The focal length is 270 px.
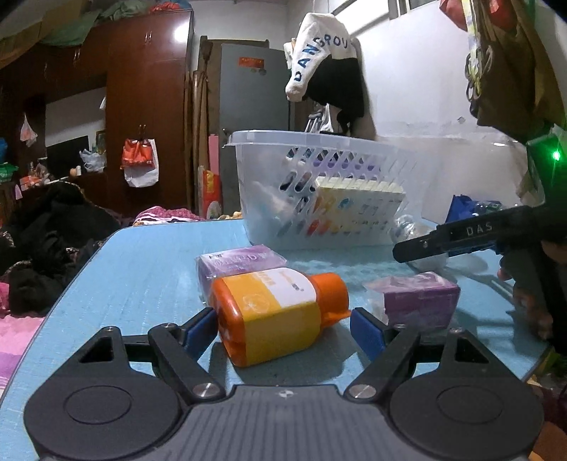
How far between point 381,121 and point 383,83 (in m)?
0.210

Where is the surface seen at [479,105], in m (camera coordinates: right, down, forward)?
(0.477, -0.361, 0.439)

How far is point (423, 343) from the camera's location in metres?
0.086

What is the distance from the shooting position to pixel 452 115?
743mm

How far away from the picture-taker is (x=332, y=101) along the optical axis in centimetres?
120.5

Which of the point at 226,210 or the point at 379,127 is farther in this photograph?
the point at 226,210

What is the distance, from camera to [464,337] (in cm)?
7.7

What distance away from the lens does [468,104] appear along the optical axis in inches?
26.01

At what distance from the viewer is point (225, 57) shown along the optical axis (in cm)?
206.0

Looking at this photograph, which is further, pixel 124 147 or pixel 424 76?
pixel 124 147

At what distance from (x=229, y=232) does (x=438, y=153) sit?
0.921 metres

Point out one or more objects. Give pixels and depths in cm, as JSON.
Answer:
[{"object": "white slotted basket", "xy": [319, 192], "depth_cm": 27.7}, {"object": "blue table", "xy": [149, 270], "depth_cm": 24.1}, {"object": "wardrobe", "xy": [142, 106], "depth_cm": 181.0}]

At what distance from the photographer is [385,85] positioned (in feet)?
3.516

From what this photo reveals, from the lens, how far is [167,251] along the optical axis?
286mm

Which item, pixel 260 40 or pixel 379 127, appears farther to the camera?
pixel 260 40

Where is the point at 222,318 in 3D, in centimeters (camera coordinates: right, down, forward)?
(-3.2, 3.4, 13.0)

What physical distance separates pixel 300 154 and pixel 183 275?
0.163m

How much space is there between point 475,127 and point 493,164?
0.151 metres
